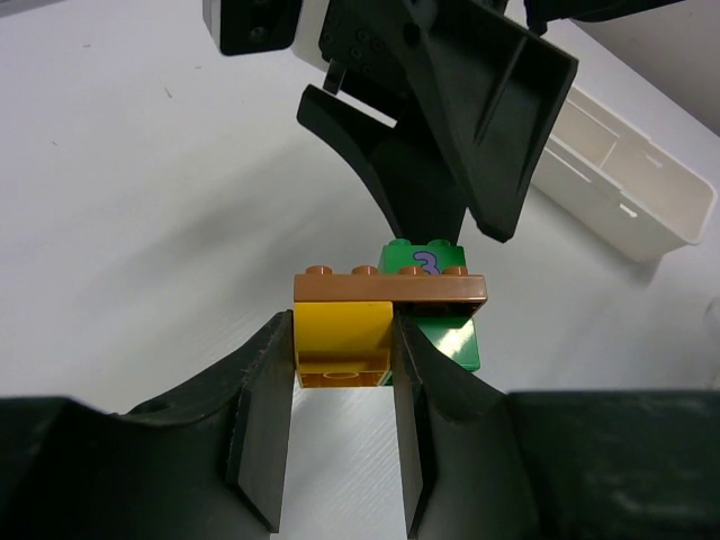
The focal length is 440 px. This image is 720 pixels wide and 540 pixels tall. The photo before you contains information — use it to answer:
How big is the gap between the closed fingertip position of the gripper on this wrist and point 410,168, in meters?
0.099

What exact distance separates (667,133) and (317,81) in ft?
1.500

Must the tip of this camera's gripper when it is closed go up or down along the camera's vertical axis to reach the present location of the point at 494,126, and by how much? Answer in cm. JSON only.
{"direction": "up", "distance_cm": 7.2}

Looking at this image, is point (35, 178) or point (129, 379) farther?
point (35, 178)

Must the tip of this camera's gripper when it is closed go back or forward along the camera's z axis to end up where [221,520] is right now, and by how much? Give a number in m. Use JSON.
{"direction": "back", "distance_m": 0.077}

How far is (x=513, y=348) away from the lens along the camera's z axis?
36.9 cm

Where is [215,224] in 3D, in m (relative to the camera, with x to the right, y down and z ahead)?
(-0.121, -0.037, 0.357)

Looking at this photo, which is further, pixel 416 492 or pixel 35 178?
pixel 35 178

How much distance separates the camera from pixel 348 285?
5.47 inches

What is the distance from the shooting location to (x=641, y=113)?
575 millimetres

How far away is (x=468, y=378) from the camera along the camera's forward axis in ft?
0.295

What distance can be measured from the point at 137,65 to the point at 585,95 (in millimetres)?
448

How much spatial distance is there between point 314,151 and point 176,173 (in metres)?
0.124

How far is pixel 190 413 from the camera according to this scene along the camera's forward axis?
6.9cm

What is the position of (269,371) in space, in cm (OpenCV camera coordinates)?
(-2.2, 2.3, 10.1)

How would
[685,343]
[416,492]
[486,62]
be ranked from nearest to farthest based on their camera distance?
[416,492]
[486,62]
[685,343]

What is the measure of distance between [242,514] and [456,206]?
0.554 ft

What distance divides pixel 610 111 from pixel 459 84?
1.241 ft

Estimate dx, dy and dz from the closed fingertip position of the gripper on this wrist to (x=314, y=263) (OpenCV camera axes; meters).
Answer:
(-0.034, -0.024, 0.212)

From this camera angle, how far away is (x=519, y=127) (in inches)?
6.58

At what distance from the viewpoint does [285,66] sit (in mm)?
457

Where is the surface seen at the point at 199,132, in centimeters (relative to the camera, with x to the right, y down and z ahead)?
(-14.8, -12.4, 39.4)

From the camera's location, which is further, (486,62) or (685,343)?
(685,343)

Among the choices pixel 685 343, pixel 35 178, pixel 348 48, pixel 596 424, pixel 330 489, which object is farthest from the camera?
pixel 685 343

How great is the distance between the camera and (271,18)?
8.34 inches

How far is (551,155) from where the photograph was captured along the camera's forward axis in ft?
1.394

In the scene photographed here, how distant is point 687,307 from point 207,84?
522mm
